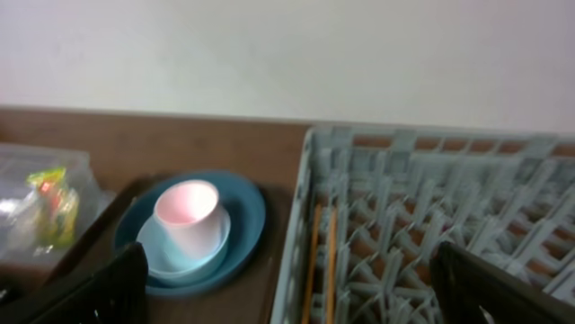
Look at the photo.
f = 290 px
(1) Should the gripper move to the right or to the left in order to pull away from the pink cup at (189,212)? Answer in JSON.
Solution: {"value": "right"}
(2) Are the parallel jaws to the right of the light-blue bowl at (163,250)? Answer in JSON.
Solution: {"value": true}
